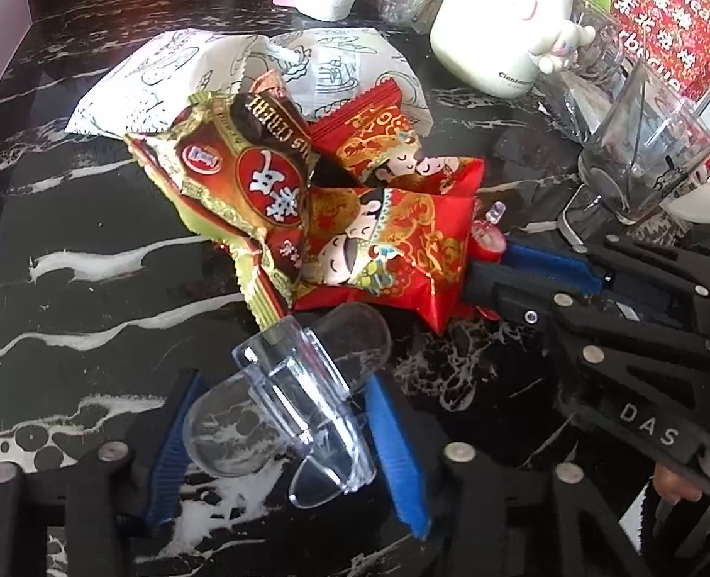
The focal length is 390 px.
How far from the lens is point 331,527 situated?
0.113 metres

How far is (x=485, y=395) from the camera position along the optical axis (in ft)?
0.504

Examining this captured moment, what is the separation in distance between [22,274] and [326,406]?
0.438 ft

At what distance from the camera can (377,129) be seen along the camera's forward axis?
6.64 inches

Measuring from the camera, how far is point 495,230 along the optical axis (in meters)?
0.154

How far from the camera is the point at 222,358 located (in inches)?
5.09

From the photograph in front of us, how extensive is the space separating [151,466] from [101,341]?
0.073 m

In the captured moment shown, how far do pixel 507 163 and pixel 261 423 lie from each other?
8.65 inches

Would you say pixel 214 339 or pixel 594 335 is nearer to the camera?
pixel 594 335

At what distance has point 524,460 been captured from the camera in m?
0.145

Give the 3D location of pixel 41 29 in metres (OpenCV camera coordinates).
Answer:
(-0.262, -0.230, 0.194)

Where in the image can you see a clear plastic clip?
[293, 406]

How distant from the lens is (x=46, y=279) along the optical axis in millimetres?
119

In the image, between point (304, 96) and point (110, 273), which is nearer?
point (110, 273)

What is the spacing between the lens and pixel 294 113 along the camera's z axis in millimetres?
113

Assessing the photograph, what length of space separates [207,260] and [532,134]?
0.881ft

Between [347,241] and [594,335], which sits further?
[347,241]

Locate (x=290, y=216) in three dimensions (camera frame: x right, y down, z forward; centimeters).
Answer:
(-2.0, -2.2, 11.7)
